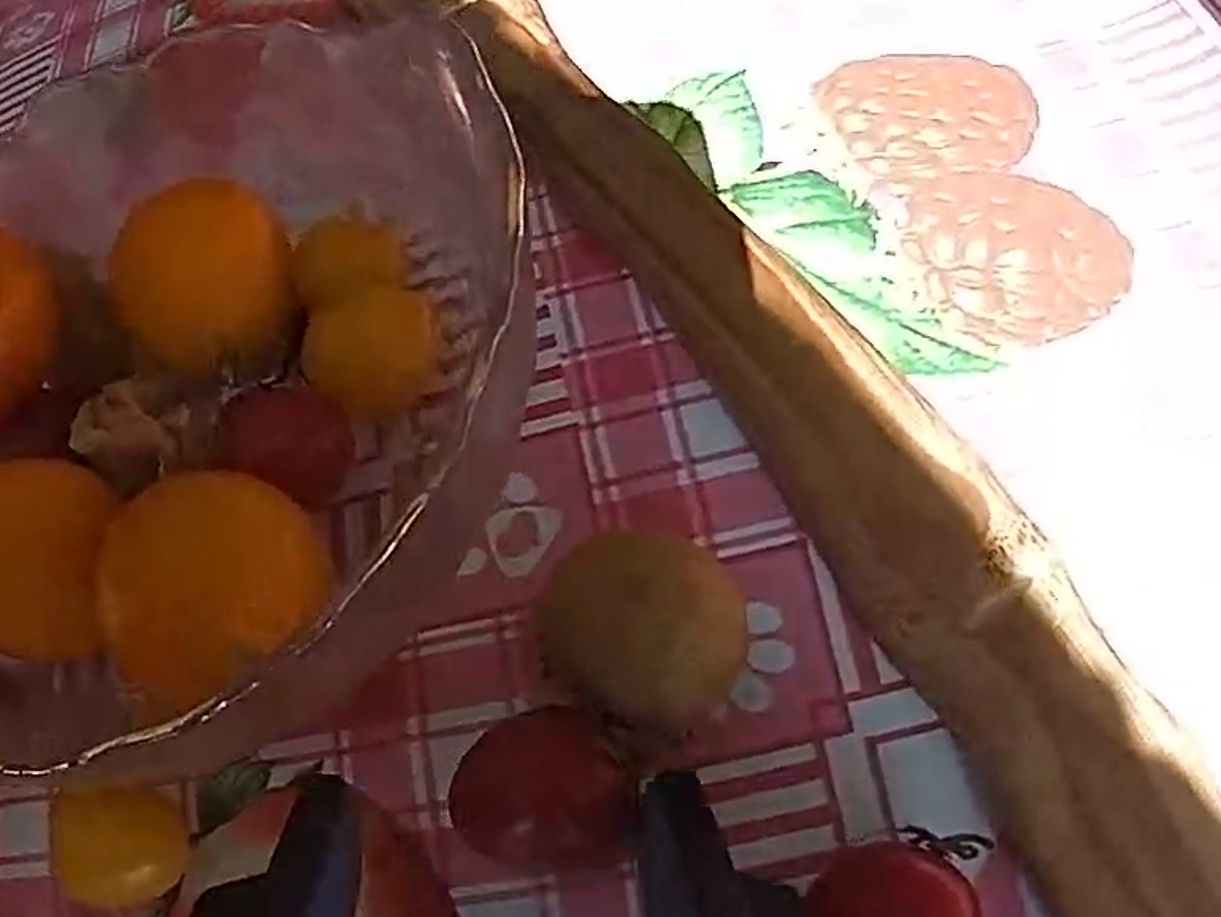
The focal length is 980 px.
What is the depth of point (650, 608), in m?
0.12
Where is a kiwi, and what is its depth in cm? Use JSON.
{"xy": [644, 629], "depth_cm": 11.6}
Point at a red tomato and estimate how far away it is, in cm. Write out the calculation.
Pixel: (539, 787)
Endpoints: (534, 867), (549, 706)
Span in pixels = √((549 − 534)² + (867 − 706)²) = 162 px
Physical span ≈ 2.1 cm
Distance from the camera = focal length × physical span / span in pixels = 980 × 2.1 / 162 = 12.7 cm
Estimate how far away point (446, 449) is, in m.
0.10
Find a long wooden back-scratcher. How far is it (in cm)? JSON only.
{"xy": [850, 429], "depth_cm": 13.1}
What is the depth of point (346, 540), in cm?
14.7
